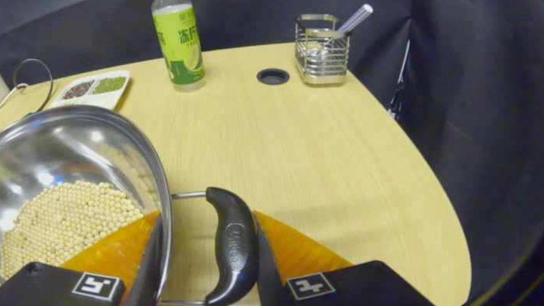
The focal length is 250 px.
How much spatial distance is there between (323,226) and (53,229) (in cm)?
24.6

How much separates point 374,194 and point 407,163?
7.2 centimetres

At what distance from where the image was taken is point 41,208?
0.522 ft

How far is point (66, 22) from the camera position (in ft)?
1.308

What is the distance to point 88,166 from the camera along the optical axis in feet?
0.606

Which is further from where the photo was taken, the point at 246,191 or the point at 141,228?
the point at 246,191

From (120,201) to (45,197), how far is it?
0.303 ft

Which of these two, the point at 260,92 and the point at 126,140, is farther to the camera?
the point at 260,92

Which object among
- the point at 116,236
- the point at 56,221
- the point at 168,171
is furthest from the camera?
the point at 168,171

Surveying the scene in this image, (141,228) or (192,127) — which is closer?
(141,228)

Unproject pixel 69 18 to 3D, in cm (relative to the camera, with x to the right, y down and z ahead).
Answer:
(-50.8, -39.3, 39.3)

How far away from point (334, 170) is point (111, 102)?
34.8 centimetres

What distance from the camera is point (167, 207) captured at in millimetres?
119

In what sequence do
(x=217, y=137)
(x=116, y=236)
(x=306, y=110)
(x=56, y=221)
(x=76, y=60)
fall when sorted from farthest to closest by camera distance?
(x=76, y=60), (x=306, y=110), (x=217, y=137), (x=56, y=221), (x=116, y=236)

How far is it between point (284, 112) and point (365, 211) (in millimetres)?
182

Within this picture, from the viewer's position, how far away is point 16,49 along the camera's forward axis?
0.373 m

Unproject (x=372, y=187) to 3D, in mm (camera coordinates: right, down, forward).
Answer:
(110, 43, 252)

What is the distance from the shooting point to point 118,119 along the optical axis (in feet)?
0.525

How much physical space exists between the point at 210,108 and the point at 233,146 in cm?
9.0

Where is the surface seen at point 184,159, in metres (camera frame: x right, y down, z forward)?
(-0.099, 0.009, 0.273)

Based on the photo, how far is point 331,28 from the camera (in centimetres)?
37.3

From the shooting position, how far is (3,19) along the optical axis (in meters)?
0.279

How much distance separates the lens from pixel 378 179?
0.850 feet
